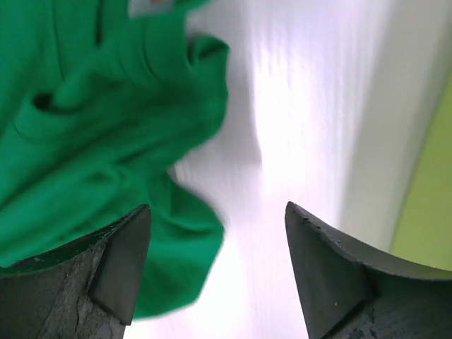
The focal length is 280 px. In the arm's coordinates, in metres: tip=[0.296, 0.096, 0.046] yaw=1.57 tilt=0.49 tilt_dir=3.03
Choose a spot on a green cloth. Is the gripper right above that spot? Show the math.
Green cloth: pixel (92, 128)
Spot straight below the gripper: (216, 182)
Offset right in the picture ~ -0.072 m
Offset up in the picture ~ 0.038 m
Picture right, in the arm's axes = (cos(yaw), sin(yaw)) = (cos(1.57), sin(1.57)) = (0.001, 1.000)
Picture up, in the arm's axes = (-sin(yaw), cos(yaw)) = (-1.000, 0.001)
Move = offset right * picture right + offset up * picture up = -0.072 * (0.001, 1.000) + 0.038 * (-1.000, 0.001) = (-0.038, -0.072) m
New position = tip + move = (0.296, 0.096) + (-0.038, -0.072) = (0.258, 0.024) m
Length of the move = sqrt((-0.038)**2 + (-0.072)**2) = 0.081 m
Lined up (within 0.02 m)? 0.081 >= 0.02, so no
